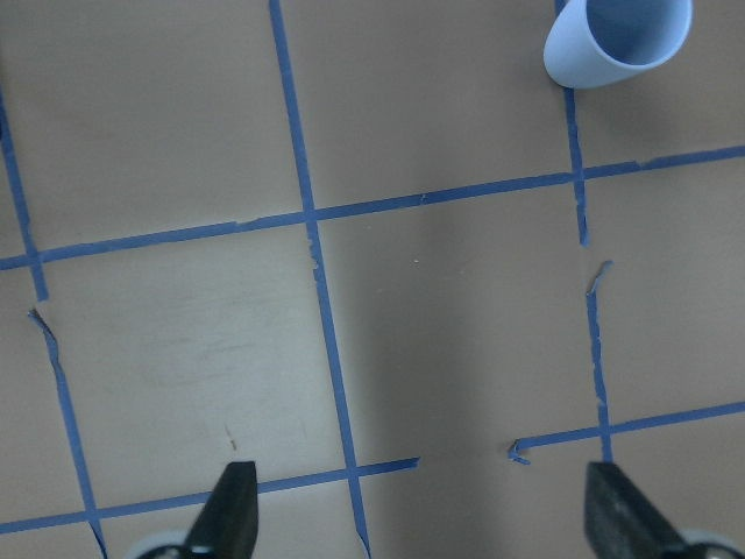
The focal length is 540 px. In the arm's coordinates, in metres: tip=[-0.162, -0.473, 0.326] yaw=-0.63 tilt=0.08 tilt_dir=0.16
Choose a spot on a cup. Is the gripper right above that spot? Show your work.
Cup: at (617, 47)
Spot straight below the gripper: (372, 324)
Gap right in the image ≈ 0.210 m
Gap up in the image ≈ 0.236 m
Image right, in the arm's axes = (cos(yaw), sin(yaw)) = (cos(-0.63), sin(-0.63)) = (0.808, -0.589)
Image up, in the arm's axes = (-sin(yaw), cos(yaw)) = (0.589, 0.808)
Move = gap right × image right + gap up × image up = 0.210 × (0.808, -0.589) + 0.236 × (0.589, 0.808) = (0.309, 0.067) m
New position = tip + move = (-0.162, -0.473) + (0.309, 0.067) = (0.147, -0.406) m
Distance to move = √(0.309² + 0.067²) = 0.316 m
Lined up (within 0.02 m)? 0.316 ≥ 0.02, so no
